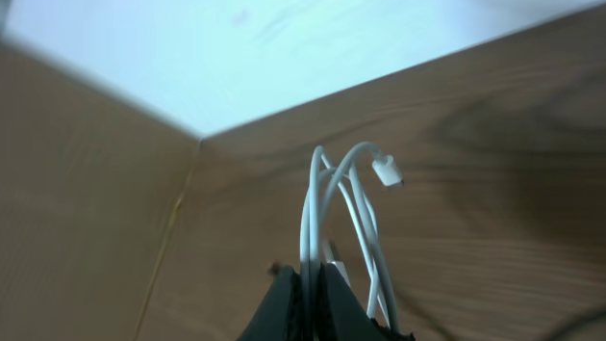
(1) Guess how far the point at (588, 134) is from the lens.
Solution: 23.6 cm.
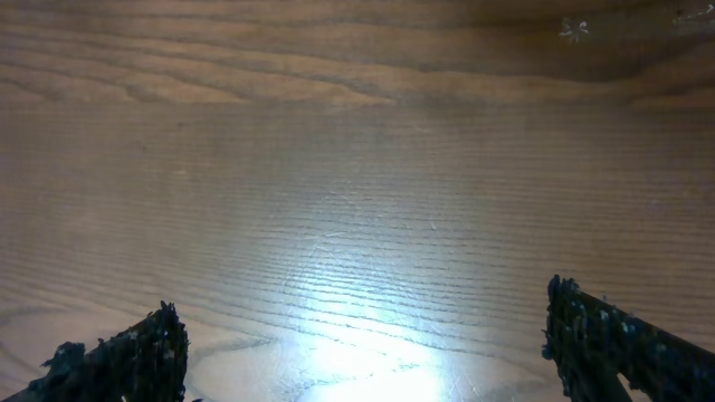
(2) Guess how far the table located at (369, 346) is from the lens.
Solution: 26.4 cm.
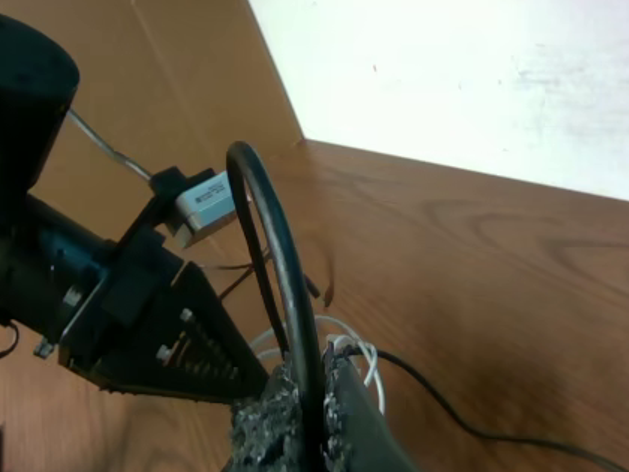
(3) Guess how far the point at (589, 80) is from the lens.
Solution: 50.5 cm.
